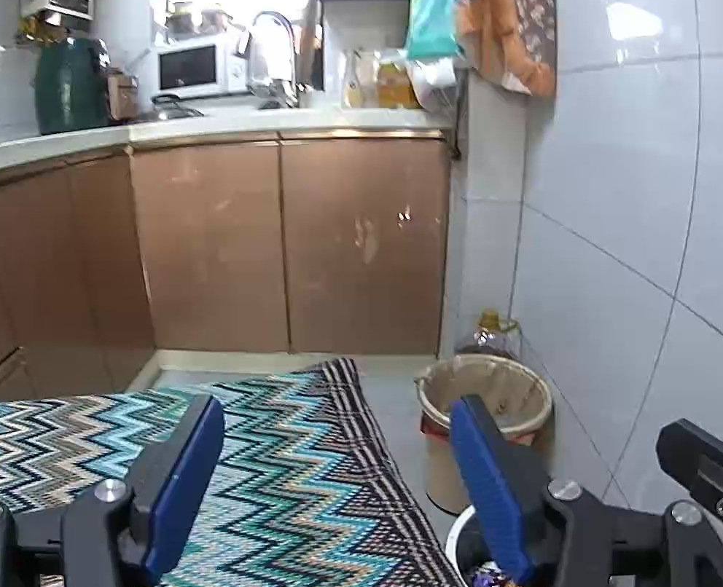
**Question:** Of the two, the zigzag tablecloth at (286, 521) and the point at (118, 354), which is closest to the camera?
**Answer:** zigzag tablecloth at (286, 521)

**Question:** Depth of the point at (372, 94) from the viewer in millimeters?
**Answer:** 1546

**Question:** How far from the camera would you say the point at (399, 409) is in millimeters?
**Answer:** 1252

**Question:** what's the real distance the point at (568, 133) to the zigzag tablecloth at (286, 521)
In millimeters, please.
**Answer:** 782

